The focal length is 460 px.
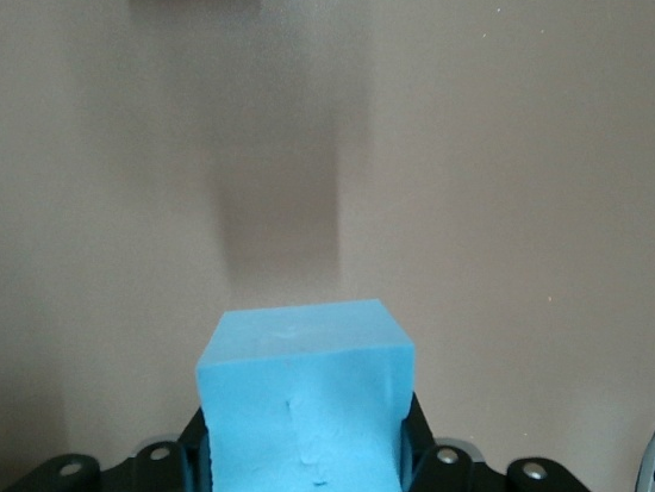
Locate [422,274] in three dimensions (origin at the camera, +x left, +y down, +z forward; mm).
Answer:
(-58, 17, 279)

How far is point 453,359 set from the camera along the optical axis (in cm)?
29.6

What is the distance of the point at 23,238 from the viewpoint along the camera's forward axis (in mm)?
246

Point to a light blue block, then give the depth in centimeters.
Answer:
(305,423), 13.0 centimeters

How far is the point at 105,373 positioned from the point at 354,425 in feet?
0.637

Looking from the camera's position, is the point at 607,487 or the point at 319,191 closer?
the point at 319,191

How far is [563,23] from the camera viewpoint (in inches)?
10.10

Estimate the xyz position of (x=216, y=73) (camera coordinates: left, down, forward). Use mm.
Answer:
(57, -89, 239)

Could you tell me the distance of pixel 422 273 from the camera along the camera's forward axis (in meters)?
0.279

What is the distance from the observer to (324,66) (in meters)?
0.245

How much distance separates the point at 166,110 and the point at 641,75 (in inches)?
10.78

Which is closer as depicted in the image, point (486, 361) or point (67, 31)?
point (67, 31)

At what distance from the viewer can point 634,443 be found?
1.091 ft

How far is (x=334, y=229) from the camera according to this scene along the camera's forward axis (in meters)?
0.266

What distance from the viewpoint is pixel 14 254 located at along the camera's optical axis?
0.247 meters

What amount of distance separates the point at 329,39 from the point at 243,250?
122 millimetres

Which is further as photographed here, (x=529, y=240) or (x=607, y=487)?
(x=607, y=487)

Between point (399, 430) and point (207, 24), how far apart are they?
21.0 centimetres
